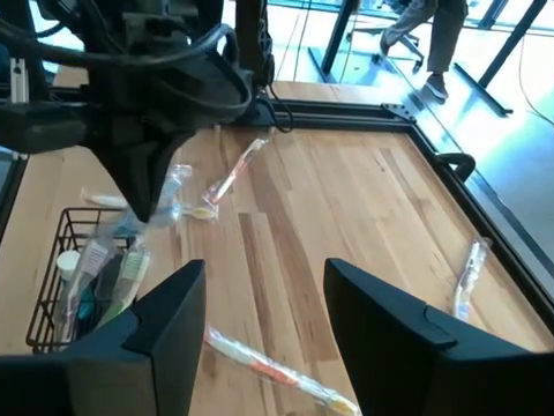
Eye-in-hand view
The white cap has a depth from the camera of 353mm.
In the left-right direction, the white cap is displaced from the claw by 176mm to the left.
